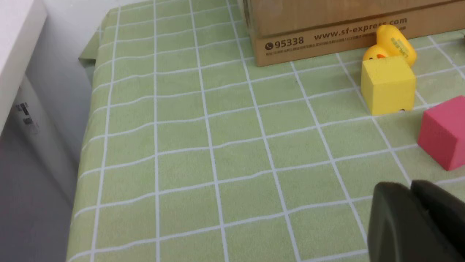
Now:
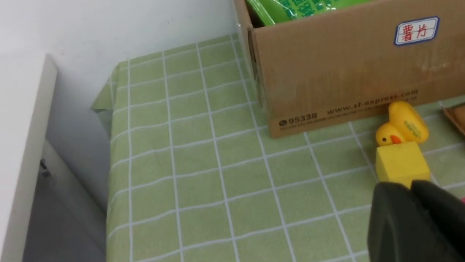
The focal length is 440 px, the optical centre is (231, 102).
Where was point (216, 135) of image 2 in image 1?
[201, 64]
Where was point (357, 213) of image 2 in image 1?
[339, 125]
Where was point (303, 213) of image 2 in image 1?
[284, 126]
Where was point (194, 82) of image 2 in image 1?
[184, 23]
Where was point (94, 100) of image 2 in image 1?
[83, 50]
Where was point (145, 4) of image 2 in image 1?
out of view
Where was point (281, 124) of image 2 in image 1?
[267, 47]
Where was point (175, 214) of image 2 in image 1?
[152, 126]
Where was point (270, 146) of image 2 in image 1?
[255, 73]
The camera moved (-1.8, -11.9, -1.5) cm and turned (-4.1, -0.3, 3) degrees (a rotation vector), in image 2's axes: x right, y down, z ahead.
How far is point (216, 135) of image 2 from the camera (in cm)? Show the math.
Same point in image 1: (201, 64)
Lens distortion: small
Without the rotation = (201, 64) rotated by (4.1, 0.3, -3) degrees = (200, 34)
Shift in y = 34 - 135 = -101 px
Pixels from centre = 34 - 102 = -68 px
Depth = (focal length * move down - pixels from centre * move ahead) / shift = (440 * (-11.9) - (-68) * (-1.5)) / (-101) = (-5236 - 102) / (-101) = -5338 / (-101) = 52.9 cm
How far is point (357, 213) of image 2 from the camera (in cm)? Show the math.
Same point in image 1: (339, 125)
Lens distortion: small
Without the rotation = (339, 125) rotated by (4.1, 0.3, -3) degrees = (342, 88)
Shift in y = 88 - 213 = -125 px
Pixels from centre = 88 - 102 = -14 px
Depth = (focal length * move down - pixels from centre * move ahead) / shift = (440 * (-11.9) - (-14) * (-1.5)) / (-125) = (-5236 - 21) / (-125) = -5257 / (-125) = 42.1 cm
